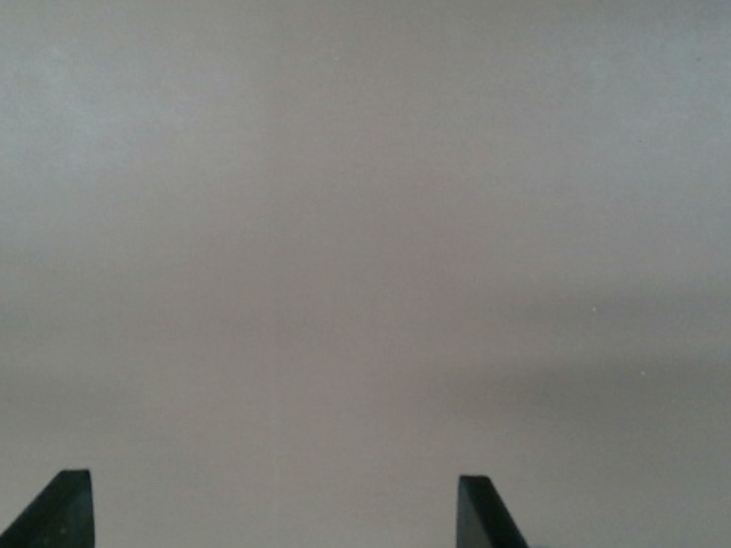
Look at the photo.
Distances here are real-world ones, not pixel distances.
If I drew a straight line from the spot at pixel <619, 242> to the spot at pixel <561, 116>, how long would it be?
Approx. 12.9 cm
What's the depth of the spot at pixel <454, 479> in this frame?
Approx. 62.2 cm
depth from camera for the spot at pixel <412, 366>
Approx. 60.1 cm
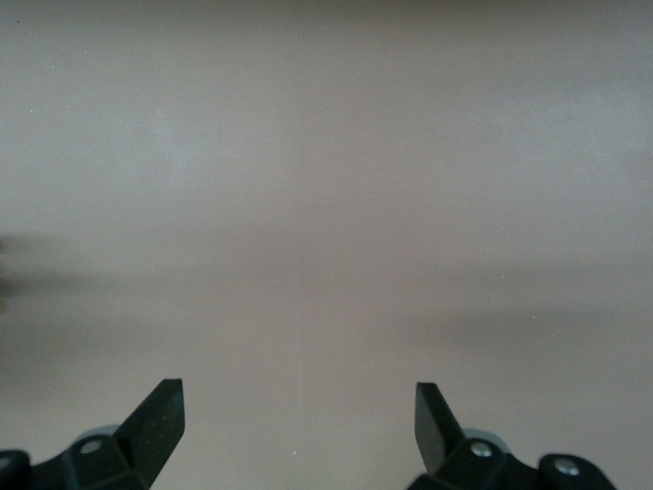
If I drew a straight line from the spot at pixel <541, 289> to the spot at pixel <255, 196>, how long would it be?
Approx. 44.3 cm
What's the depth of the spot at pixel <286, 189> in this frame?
Approx. 57.3 cm
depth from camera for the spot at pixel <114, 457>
Approx. 10.4 cm
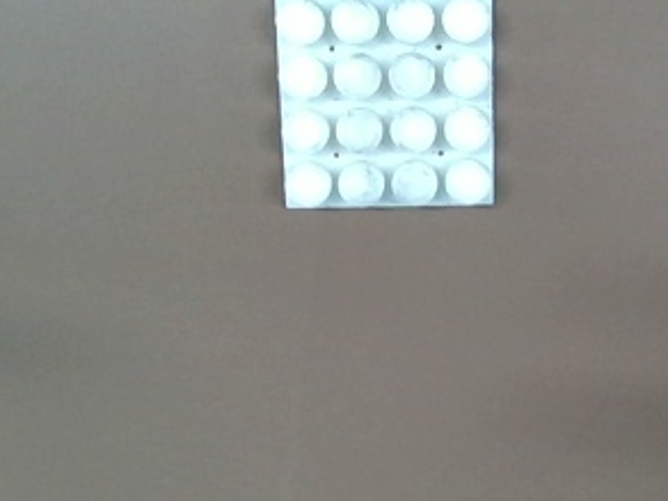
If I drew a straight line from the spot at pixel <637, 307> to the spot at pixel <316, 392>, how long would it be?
Approx. 21.4 cm
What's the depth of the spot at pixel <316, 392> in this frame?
Approx. 58.5 cm
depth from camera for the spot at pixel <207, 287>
Approx. 57.9 cm
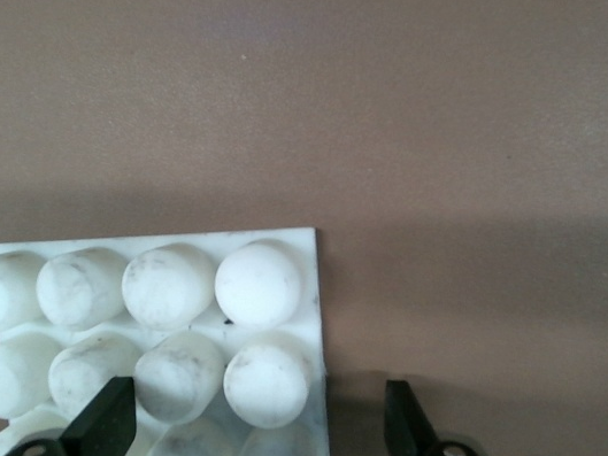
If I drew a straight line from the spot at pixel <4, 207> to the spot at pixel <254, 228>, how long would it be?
Approx. 10.2 cm
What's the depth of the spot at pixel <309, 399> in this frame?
Approx. 15.1 cm
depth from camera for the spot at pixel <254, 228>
Approx. 15.5 cm
